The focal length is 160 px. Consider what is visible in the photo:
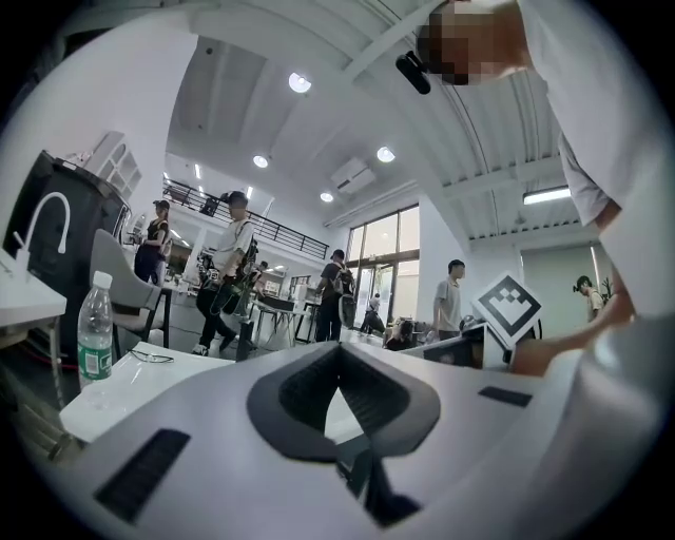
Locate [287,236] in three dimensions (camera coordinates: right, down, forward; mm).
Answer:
(-1952, -1236, 6046)

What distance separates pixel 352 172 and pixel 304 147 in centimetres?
165.5

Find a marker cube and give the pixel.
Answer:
(509, 307)

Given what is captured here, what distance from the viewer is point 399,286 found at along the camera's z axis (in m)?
4.470

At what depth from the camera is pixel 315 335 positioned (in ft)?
7.322

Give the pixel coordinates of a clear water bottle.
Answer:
[94,341]

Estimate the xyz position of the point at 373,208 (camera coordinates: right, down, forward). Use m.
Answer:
(1.402, -2.282, 5.764)

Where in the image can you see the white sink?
(30,300)

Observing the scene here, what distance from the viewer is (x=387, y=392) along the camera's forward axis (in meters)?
0.061

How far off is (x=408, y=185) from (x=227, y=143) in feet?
18.944

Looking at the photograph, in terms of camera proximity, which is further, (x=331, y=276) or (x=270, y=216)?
(x=270, y=216)

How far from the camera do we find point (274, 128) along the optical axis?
10.849ft

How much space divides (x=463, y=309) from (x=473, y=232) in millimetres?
1628

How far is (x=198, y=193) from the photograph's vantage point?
3957 millimetres

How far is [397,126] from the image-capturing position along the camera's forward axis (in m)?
1.139

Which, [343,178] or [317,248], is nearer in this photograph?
[343,178]

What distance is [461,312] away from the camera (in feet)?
9.044

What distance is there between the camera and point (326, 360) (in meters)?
0.087

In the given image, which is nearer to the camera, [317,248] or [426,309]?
[426,309]

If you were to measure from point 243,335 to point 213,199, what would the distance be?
5963 millimetres
